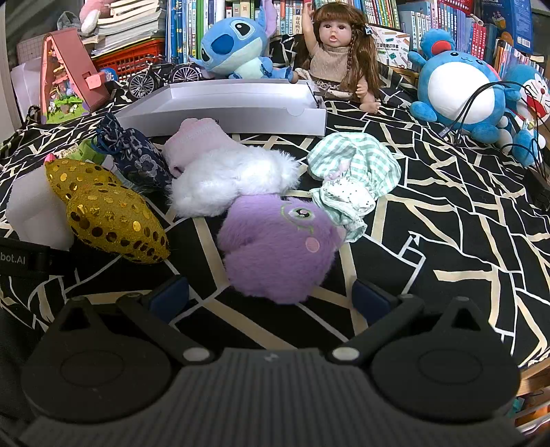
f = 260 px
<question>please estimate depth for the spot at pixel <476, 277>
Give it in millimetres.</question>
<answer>153 mm.</answer>
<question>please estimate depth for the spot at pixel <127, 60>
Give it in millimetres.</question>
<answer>491 mm.</answer>
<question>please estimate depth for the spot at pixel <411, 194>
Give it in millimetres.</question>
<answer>233 mm.</answer>
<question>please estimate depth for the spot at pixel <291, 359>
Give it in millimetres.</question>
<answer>54 mm.</answer>
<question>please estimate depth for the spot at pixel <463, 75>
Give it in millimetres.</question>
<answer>332 mm.</answer>
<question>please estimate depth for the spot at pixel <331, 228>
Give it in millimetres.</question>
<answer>149 mm.</answer>
